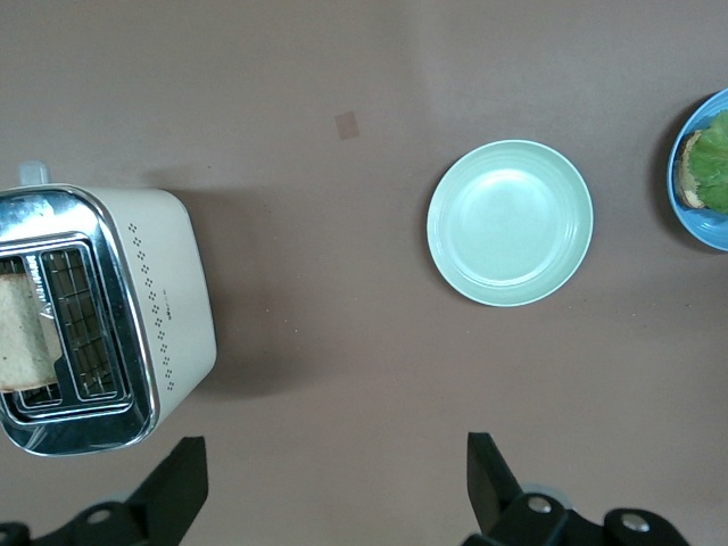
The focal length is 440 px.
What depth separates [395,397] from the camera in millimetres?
593

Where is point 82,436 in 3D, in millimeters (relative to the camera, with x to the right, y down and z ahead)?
(-270, 150, 414)

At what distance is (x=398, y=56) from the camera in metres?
0.515

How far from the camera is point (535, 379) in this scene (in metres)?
0.586

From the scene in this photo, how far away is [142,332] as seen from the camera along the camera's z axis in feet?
1.305

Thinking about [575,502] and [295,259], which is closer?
[295,259]

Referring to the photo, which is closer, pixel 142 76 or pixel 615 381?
pixel 142 76

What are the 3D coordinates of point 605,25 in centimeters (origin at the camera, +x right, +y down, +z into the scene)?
(27.6, -29.3, 50.6)

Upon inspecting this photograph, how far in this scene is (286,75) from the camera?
520mm

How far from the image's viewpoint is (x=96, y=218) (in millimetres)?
372

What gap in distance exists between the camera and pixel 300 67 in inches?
20.41

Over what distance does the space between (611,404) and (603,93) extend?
39.9 cm

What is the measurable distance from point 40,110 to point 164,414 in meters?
0.403

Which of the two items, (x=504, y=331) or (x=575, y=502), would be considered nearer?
(x=504, y=331)

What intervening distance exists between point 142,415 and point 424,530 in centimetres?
43.6

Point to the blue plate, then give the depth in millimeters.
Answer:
(710, 233), 533 millimeters

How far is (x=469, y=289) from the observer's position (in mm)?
549

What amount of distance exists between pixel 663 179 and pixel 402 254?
33.4 centimetres
